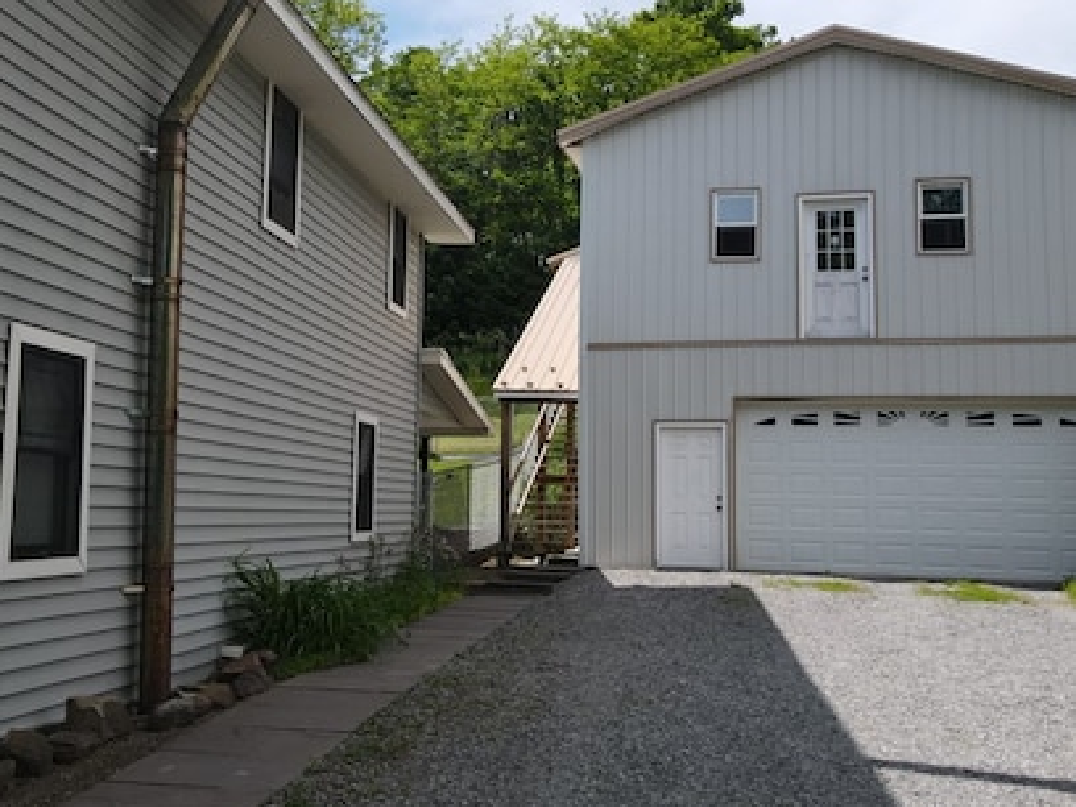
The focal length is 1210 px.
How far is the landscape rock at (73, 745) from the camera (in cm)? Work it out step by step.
Edges: (49, 740), (103, 740)
True span ~ 25.7 cm
Apparent span = 103 - 49 = 54 px
Distance from the camera = focal length * true span / apparent span = 1210 * 25.7 / 54 = 575.9 cm
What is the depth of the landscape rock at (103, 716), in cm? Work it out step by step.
Edges: (64, 716), (133, 716)
True span ~ 34.7 cm
Apparent span = 133 - 64 = 69 px
Distance from the camera = focal length * true span / apparent span = 1210 * 34.7 / 69 = 608.5 cm
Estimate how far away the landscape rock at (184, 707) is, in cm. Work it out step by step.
Edges: (152, 728), (207, 694)
True span ~ 35.3 cm
Apparent span = sqrt((207 - 152)**2 + (728 - 694)**2) = 65 px
Distance from the camera = focal length * true span / apparent span = 1210 * 35.3 / 65 = 657.1 cm
